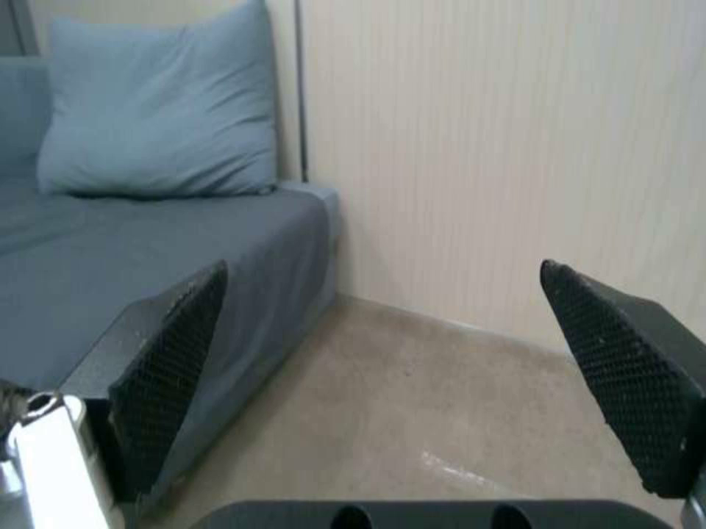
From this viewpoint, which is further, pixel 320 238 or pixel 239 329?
pixel 320 238

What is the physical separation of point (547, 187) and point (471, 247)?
220 mm

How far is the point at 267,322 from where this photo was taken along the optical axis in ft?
2.554

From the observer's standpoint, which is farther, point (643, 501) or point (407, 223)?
point (407, 223)

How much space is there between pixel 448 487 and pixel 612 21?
784 mm

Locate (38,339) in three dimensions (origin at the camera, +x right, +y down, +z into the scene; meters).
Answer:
(-0.439, 0.077, 0.493)

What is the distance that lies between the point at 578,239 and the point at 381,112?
22.31 inches

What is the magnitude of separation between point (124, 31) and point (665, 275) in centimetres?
153.1

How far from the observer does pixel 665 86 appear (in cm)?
73.6

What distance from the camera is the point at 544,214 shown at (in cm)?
90.4

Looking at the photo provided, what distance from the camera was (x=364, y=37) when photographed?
969mm

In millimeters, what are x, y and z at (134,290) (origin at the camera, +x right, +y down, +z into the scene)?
(-370, 33, 596)

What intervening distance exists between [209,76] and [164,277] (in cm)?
59.5

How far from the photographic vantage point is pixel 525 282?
38.37 inches

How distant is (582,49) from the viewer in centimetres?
77.6

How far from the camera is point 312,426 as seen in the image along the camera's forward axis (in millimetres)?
803

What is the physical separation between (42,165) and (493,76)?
49.16 inches

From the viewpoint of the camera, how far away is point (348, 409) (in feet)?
2.760

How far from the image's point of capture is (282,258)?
0.832m

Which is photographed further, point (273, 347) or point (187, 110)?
point (187, 110)

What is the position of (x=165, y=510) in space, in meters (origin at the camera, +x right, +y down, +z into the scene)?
(-0.348, 0.337, 0.652)
